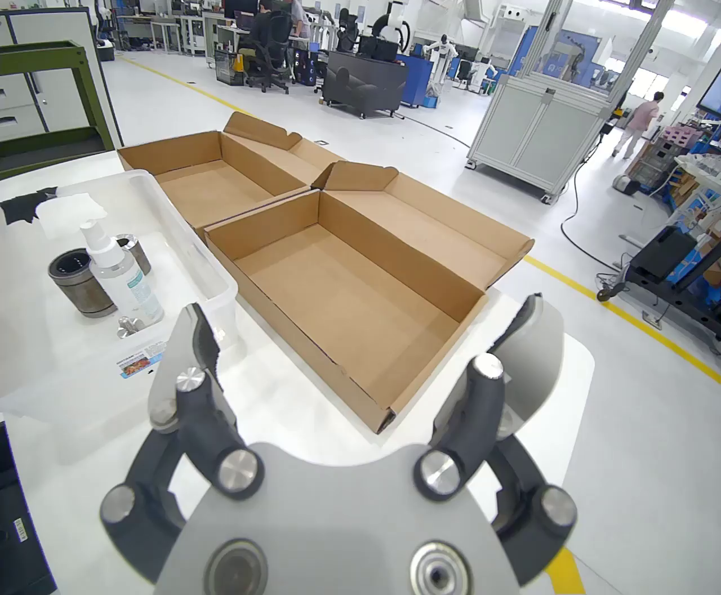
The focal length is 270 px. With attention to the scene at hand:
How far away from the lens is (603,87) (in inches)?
87.43

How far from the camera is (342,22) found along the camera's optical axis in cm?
347.9

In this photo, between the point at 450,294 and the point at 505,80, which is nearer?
the point at 450,294

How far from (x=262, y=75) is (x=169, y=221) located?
15.371 feet

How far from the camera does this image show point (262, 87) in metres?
3.79

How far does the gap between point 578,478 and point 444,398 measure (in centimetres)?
109.0

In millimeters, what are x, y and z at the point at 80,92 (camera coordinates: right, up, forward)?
(-871, 615, 773)

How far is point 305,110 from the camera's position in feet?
10.96

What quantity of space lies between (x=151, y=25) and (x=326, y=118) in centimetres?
389.1

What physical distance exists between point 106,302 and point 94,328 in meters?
0.03

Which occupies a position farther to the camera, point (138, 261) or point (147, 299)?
point (138, 261)

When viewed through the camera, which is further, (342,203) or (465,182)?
(465,182)

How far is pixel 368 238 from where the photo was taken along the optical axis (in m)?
0.45

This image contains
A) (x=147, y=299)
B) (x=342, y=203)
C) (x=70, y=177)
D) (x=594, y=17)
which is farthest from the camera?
(x=594, y=17)

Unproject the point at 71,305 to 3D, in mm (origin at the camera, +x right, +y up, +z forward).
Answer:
(-360, -26, 323)

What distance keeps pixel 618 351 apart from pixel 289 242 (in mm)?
1840

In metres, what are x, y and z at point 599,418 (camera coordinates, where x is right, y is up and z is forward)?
(1.061, -0.577, 1.075)

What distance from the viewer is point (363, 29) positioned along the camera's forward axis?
3497 mm

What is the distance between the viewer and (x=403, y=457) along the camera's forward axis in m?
0.06

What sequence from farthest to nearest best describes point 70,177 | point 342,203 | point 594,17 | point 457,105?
point 457,105 > point 594,17 > point 70,177 > point 342,203

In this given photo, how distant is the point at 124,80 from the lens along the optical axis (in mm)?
3101

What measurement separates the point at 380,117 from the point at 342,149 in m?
1.65

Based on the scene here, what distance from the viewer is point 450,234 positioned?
20.55 inches
